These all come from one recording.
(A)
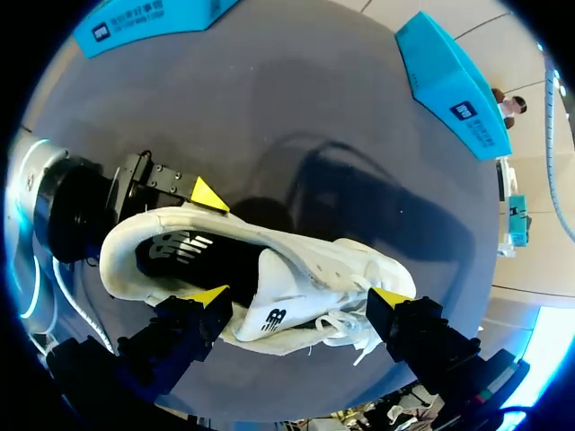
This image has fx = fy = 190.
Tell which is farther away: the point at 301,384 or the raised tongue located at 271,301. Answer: The point at 301,384.
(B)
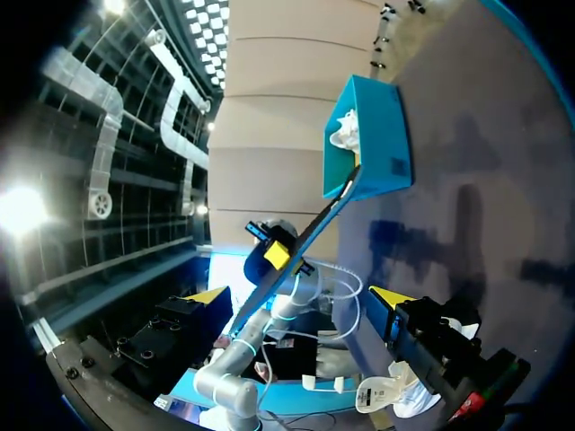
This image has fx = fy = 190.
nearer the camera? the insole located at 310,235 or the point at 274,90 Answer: The insole located at 310,235.
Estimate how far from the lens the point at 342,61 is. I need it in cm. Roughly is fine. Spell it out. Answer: One hundred sixty-two centimetres.
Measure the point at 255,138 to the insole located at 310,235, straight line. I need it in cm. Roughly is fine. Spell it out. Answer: One hundred eighty-two centimetres.
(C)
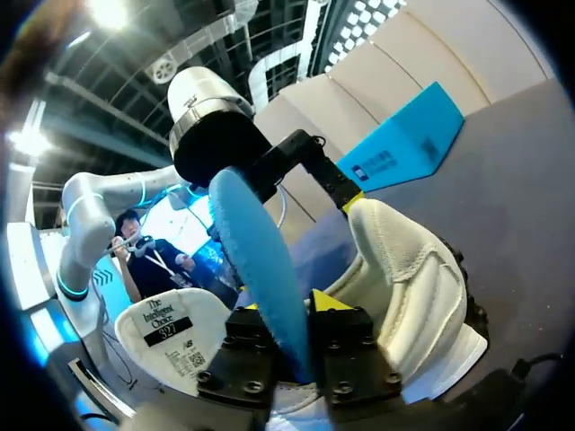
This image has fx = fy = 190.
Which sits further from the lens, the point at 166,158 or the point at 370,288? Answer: The point at 166,158.
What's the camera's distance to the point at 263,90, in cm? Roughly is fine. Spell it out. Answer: Four hundred sixty centimetres.
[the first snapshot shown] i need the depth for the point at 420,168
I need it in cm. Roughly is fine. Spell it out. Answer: Twenty-six centimetres.
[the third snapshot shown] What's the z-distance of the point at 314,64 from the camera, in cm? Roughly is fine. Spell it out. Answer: Four hundred forty-one centimetres.
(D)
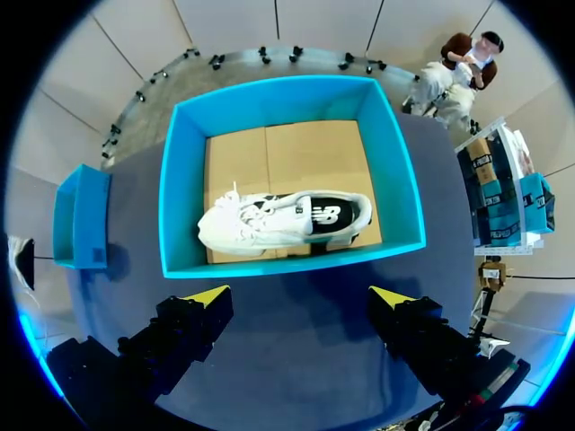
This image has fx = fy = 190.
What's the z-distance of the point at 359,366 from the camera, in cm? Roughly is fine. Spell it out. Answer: Thirty-two centimetres.
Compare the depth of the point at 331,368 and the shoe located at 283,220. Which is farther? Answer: The point at 331,368.
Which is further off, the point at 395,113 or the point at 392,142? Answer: The point at 395,113.
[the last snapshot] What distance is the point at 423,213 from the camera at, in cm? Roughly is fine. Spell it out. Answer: Thirty-seven centimetres.
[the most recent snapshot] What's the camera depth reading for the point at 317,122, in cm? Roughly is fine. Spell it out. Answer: Thirty-eight centimetres.
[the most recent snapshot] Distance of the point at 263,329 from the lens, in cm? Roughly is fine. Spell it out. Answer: Thirty-three centimetres.
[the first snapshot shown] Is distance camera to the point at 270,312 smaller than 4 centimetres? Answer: No.
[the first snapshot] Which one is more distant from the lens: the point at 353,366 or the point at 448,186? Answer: The point at 448,186.
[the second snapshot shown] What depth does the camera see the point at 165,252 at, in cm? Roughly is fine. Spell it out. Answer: Four hundred sixty centimetres.
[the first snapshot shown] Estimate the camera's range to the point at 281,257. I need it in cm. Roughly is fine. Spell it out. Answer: Nine centimetres.
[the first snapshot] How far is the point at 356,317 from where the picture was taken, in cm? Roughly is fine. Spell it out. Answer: Thirteen centimetres.
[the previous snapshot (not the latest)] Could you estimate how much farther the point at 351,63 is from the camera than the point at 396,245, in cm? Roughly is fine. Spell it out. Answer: One hundred fifty-nine centimetres.
